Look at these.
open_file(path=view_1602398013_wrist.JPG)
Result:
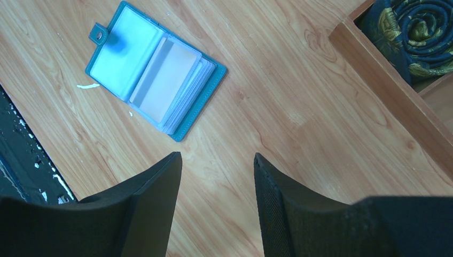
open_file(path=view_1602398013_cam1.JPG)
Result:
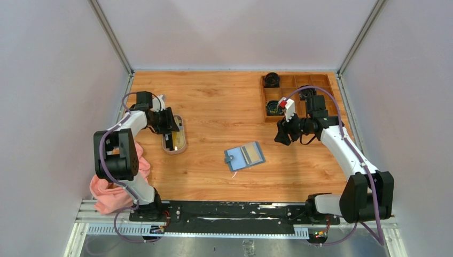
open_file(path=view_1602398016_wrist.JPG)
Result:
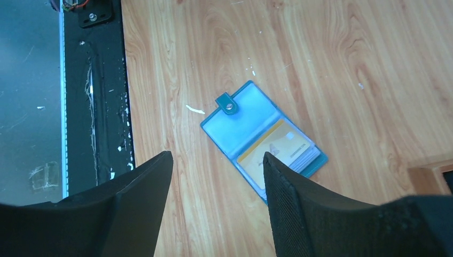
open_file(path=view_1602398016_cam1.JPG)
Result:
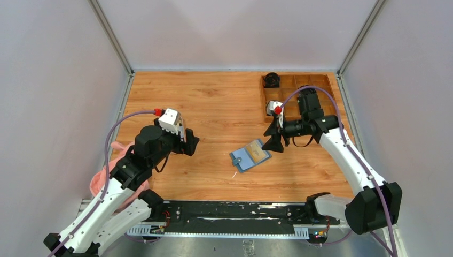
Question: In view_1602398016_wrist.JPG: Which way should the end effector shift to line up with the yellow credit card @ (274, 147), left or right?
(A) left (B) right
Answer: B

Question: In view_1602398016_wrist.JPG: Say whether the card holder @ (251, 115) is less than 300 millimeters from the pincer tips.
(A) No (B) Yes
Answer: B

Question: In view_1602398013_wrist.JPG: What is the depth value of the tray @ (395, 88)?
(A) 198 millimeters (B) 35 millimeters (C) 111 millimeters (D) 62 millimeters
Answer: A

